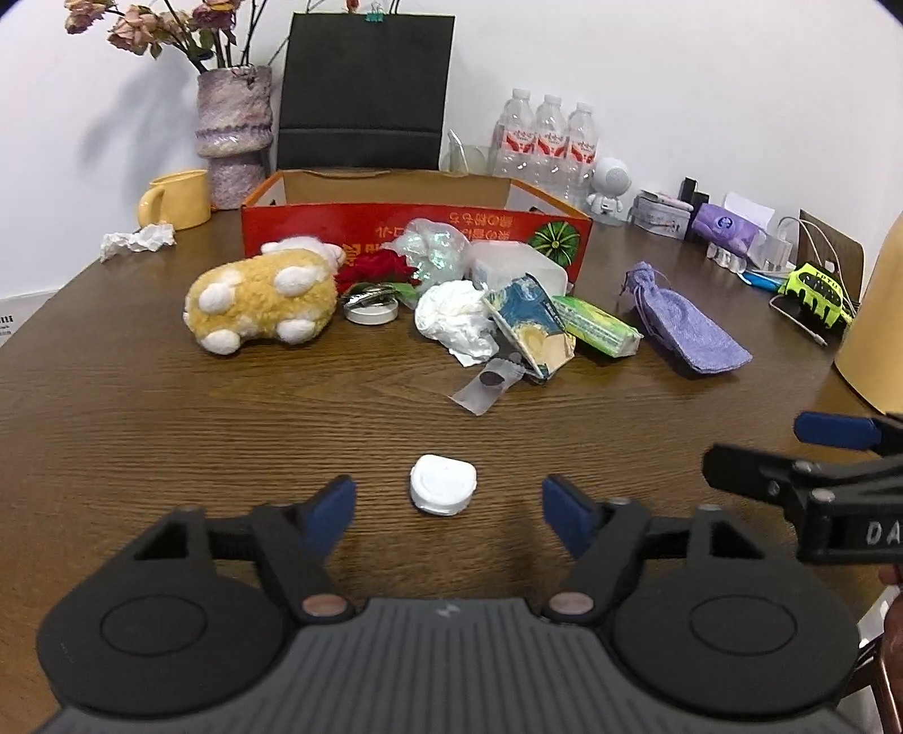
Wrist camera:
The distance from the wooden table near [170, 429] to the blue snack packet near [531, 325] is 22.3 centimetres.
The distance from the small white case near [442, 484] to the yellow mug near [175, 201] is 55.4 centimetres.
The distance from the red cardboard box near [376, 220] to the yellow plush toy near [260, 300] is 13.9 centimetres.
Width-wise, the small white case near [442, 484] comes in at 2.7 centimetres.
